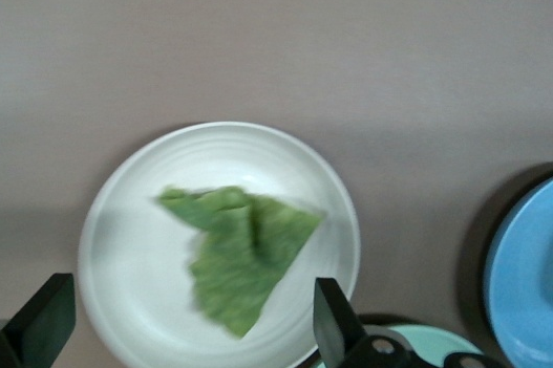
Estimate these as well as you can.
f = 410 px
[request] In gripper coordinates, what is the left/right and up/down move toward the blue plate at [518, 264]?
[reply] Right 25.5 cm; down 5.2 cm.
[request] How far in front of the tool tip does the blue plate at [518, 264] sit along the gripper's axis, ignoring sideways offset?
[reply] Around 16.3 cm.
